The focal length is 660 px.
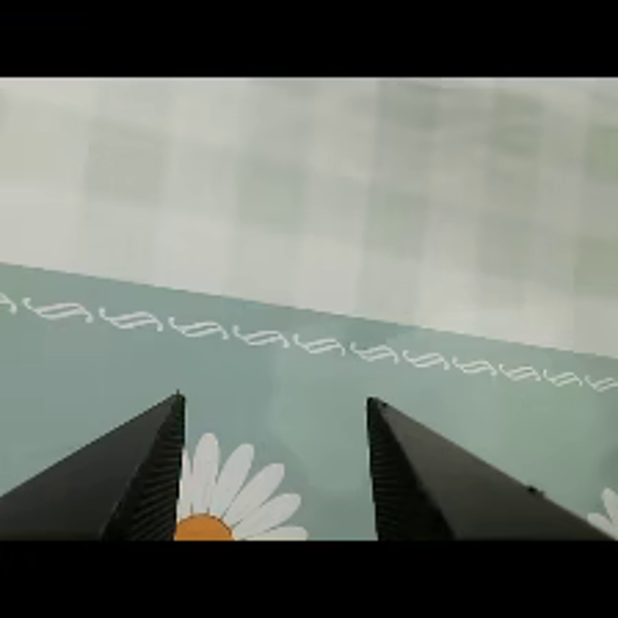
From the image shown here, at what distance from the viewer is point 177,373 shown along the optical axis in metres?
0.338

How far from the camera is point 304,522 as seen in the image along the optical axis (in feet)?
1.179

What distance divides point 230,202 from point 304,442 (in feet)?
0.444

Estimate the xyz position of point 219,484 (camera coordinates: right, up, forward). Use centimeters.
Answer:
(-3.6, -8.5, 34.3)

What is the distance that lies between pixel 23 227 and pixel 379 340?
197 mm

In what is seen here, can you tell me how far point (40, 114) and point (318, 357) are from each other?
187 millimetres

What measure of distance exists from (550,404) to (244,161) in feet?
0.801

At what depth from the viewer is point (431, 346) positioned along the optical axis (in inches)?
15.40

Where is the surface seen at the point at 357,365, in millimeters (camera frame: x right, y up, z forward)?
(39, -26, 374)

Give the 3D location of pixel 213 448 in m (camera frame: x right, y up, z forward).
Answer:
(-0.038, -0.067, 0.343)

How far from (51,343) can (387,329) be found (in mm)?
182

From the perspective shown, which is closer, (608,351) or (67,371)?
(67,371)

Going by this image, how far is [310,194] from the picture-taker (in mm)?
367

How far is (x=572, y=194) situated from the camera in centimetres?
43.2

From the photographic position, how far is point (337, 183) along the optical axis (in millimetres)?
373

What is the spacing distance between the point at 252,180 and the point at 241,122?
0.031m

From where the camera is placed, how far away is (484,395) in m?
0.403

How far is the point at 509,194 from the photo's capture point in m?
0.414

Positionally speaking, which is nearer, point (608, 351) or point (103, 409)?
point (103, 409)

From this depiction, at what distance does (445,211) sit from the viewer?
39.7cm
